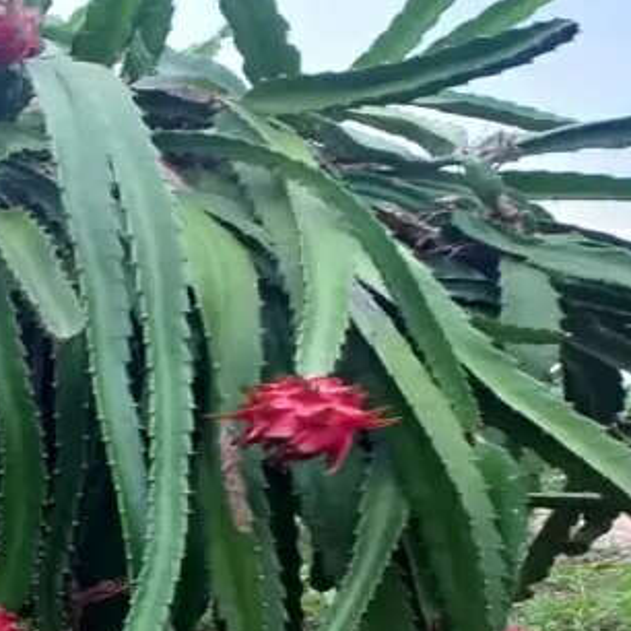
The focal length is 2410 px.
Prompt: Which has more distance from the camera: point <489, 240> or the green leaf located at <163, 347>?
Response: point <489, 240>

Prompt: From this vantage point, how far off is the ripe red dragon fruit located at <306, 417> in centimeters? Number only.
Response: 182

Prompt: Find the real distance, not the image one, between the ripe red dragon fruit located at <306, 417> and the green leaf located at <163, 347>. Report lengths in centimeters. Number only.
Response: 13

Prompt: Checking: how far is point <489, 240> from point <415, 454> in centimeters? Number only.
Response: 42

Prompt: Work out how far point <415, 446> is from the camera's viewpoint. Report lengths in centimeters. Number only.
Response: 191

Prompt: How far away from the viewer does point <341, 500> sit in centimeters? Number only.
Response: 200

